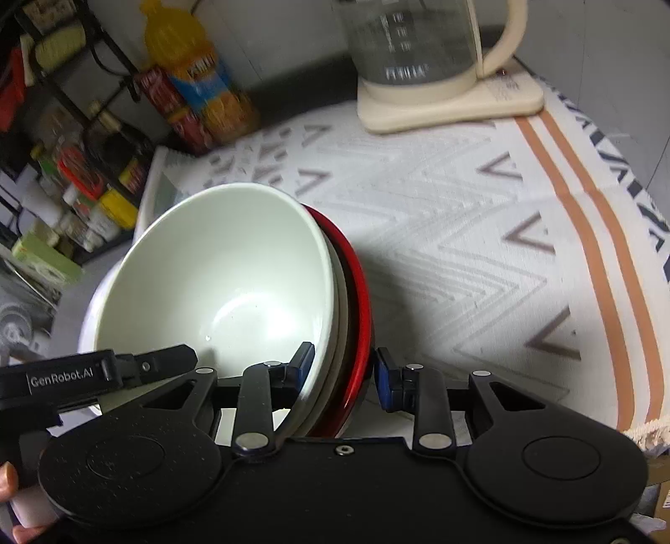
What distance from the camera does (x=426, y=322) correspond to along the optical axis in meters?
0.216

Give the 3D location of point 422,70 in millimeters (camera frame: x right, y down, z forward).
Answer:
(77, -201, 250)

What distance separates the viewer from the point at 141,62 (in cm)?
34.1

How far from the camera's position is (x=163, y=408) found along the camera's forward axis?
0.226 ft

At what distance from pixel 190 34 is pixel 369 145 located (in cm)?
28.8

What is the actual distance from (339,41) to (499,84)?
0.249 m

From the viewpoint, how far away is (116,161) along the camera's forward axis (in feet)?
1.114

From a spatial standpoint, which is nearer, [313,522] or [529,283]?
[313,522]

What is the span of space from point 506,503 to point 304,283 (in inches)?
5.53

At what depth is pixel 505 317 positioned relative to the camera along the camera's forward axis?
0.646ft

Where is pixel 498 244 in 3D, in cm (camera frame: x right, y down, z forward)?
(12.0, -2.5, 22.1)

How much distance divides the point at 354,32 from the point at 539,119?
0.715 ft

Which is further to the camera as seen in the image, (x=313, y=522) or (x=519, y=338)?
(x=519, y=338)

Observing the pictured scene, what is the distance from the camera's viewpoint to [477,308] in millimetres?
207

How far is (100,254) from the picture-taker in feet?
1.538

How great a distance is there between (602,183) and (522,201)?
9.4cm

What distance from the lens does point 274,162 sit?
14.46 inches

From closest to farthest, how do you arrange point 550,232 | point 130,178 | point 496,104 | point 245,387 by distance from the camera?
1. point 245,387
2. point 550,232
3. point 496,104
4. point 130,178

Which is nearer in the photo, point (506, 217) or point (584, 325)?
point (584, 325)

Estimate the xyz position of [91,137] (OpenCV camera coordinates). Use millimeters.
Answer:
(-352, -194, 297)

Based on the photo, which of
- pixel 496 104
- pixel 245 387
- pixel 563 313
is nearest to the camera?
pixel 245 387

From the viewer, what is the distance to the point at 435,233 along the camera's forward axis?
0.245 meters

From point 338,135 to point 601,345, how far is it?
13.47 inches
